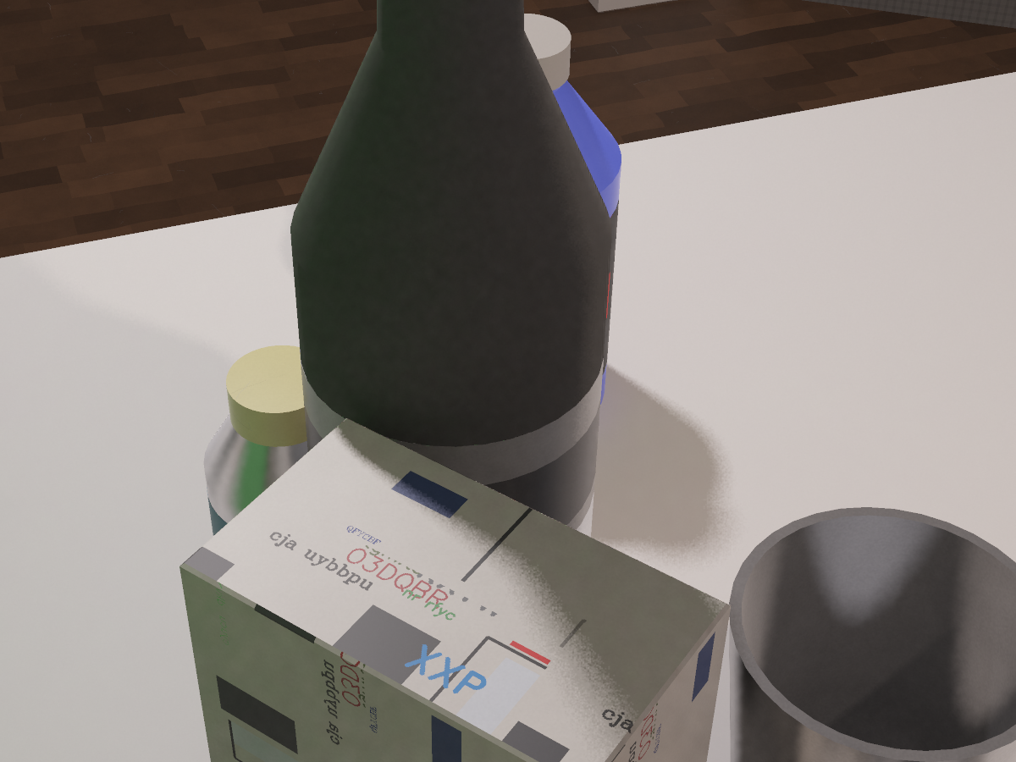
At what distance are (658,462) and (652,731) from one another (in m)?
0.278

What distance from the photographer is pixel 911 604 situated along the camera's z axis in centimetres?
44.7

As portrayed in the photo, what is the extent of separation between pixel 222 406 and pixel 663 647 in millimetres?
323

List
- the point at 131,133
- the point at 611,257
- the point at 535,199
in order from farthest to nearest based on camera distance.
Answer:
the point at 131,133 → the point at 611,257 → the point at 535,199

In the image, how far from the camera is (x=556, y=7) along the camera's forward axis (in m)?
2.579

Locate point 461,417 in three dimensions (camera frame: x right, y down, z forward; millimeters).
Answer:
(-11, 8, 387)

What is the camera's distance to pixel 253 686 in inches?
14.34

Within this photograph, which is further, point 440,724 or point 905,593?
point 905,593

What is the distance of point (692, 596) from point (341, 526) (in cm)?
7.6

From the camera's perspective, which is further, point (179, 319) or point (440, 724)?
point (179, 319)

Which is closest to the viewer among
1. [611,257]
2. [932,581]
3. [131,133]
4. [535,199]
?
[535,199]

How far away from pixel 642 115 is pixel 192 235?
5.574ft

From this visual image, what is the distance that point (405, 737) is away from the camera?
339 millimetres

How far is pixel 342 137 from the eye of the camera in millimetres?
372

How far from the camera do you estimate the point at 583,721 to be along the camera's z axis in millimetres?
324

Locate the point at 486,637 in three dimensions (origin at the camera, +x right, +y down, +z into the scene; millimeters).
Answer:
(-4, 52, 339)

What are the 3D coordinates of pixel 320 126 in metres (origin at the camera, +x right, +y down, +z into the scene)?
(-0.258, -0.349, 2.311)

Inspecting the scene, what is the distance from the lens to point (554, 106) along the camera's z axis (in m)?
0.374

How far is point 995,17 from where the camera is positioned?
8.369 ft

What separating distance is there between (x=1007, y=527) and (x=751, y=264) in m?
0.167

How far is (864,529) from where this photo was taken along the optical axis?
1.431 ft

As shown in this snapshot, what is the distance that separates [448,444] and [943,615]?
14.6 centimetres

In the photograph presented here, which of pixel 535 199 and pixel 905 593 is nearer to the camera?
pixel 535 199
